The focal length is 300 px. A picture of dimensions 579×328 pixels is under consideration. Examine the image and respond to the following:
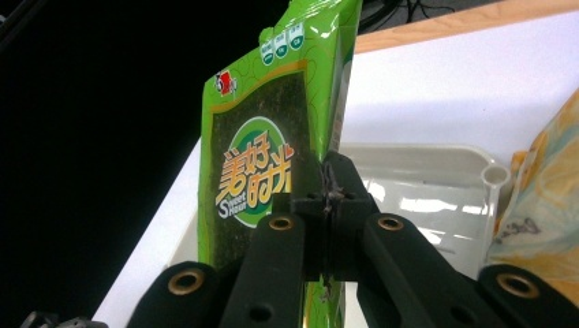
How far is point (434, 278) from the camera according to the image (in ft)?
0.174

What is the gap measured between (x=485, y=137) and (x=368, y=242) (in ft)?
0.768

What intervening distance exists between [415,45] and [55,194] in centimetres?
101.6

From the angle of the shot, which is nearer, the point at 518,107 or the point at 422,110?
the point at 518,107

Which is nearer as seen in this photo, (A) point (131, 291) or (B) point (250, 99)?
(B) point (250, 99)

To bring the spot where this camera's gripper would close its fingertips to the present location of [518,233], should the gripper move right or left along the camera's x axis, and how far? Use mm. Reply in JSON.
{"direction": "right", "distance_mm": 70}

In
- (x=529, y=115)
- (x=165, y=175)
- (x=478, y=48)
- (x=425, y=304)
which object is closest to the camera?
(x=425, y=304)

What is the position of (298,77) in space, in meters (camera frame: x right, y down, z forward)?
(0.004, -0.035, 0.121)

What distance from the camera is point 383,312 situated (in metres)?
0.065

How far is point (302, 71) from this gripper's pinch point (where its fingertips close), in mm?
44

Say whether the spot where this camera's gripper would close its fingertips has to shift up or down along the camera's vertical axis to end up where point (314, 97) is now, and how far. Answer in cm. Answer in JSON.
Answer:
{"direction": "up", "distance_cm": 3.1}

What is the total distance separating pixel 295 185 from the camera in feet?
0.286

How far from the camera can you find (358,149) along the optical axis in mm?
277

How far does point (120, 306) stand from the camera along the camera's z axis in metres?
0.439

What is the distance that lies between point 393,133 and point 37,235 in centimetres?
101.3

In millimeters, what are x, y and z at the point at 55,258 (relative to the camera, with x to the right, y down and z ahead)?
(-685, 280, 863)

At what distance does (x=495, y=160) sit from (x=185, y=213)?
0.409 meters

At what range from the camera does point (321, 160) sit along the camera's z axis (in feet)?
0.340

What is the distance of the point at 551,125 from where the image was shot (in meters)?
0.197

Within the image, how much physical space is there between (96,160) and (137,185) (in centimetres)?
14.8

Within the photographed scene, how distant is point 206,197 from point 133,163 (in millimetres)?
962

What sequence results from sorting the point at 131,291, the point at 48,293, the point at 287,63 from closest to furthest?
the point at 287,63
the point at 131,291
the point at 48,293

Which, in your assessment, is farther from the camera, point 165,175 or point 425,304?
point 165,175

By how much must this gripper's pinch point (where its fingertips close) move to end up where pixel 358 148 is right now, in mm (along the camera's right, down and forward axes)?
(55, -21, 163)

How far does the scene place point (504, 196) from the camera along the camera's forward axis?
192 mm

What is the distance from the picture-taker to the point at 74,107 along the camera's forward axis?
89.8cm

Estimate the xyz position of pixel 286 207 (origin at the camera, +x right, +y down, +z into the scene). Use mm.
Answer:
(-1, 13, 87)
